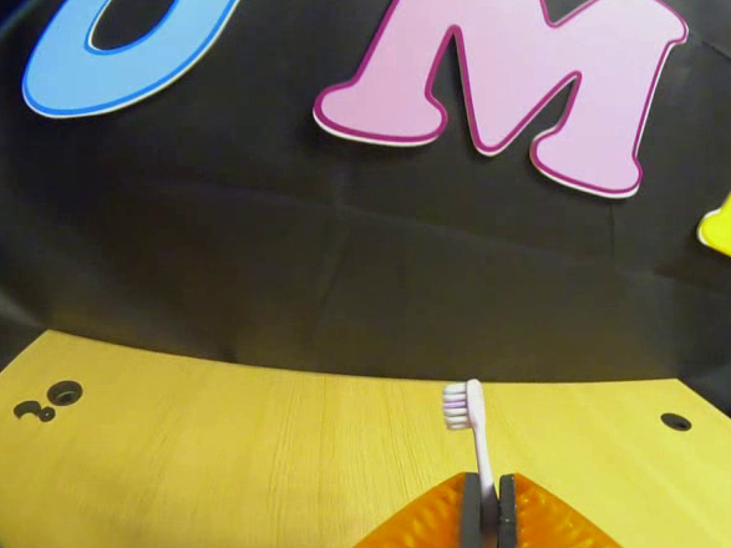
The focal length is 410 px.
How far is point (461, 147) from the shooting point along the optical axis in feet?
1.16

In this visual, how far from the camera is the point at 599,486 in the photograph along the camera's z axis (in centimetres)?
30.5

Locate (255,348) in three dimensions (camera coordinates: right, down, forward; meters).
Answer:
(-0.133, 0.093, 0.452)

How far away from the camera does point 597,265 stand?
402mm

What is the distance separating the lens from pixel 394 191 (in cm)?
37.2

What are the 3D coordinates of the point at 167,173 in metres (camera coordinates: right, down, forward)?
(-0.209, -0.114, 0.359)

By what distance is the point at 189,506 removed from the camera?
0.27m

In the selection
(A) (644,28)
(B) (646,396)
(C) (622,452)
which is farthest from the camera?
(B) (646,396)

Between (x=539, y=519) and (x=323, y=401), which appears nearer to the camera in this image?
(x=539, y=519)

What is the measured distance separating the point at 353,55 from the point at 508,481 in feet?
1.23

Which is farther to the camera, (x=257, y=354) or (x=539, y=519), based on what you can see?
(x=257, y=354)

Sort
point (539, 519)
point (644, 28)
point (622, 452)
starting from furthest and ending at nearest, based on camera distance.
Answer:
point (622, 452)
point (644, 28)
point (539, 519)

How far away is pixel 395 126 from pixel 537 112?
137 millimetres

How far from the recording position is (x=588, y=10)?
0.916 feet

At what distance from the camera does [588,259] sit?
399 millimetres

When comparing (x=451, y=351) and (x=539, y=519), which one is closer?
(x=539, y=519)

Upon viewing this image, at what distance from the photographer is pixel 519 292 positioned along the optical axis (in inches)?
16.45

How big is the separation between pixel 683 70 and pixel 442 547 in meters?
0.53

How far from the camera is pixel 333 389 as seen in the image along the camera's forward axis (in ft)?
1.51

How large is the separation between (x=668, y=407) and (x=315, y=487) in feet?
1.72

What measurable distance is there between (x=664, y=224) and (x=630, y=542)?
41.2 centimetres

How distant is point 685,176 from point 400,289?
0.37m

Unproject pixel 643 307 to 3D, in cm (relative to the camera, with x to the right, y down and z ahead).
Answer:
(35.5, 4.5, 42.2)
